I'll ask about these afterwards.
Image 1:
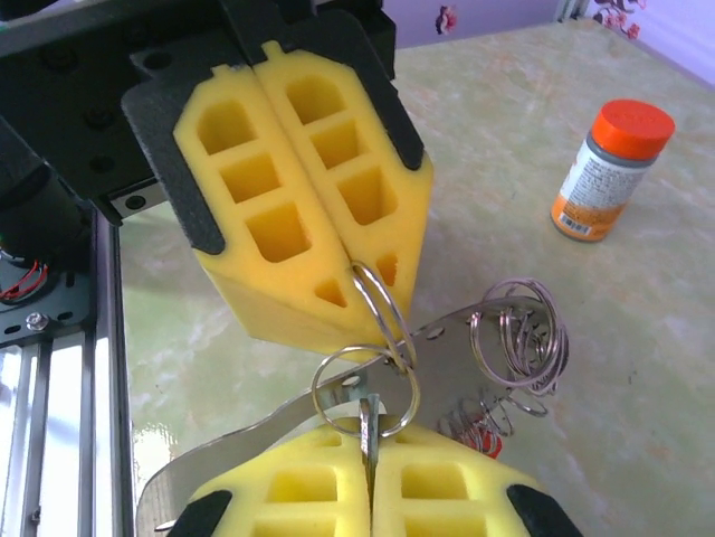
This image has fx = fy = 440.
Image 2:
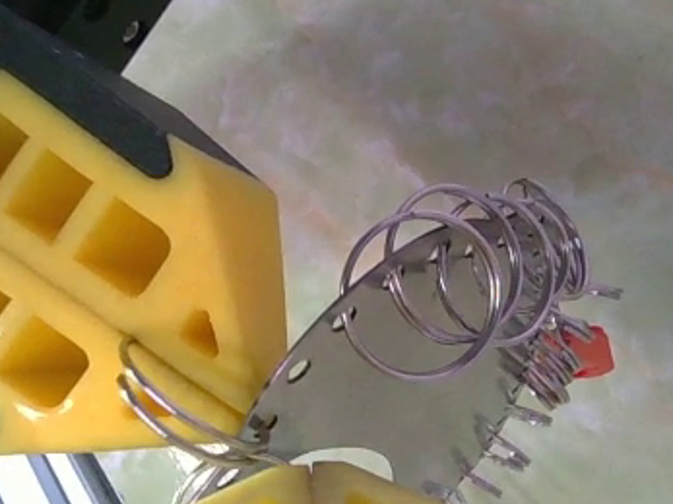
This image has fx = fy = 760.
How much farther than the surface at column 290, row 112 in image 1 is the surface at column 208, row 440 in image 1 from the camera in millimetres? 188mm
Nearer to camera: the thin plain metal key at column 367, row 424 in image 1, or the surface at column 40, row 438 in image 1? the thin plain metal key at column 367, row 424 in image 1
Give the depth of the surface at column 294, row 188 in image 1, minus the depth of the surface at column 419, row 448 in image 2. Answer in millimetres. -39mm
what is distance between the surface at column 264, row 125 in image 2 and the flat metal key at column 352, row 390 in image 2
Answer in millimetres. 277mm
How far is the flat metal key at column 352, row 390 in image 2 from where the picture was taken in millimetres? 108mm
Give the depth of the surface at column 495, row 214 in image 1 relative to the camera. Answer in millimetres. 403mm
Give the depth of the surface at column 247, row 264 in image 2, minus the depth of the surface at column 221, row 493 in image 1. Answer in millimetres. 42mm
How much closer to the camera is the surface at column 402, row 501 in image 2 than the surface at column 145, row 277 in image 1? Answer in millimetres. 271mm
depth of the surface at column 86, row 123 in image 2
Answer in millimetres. 96mm
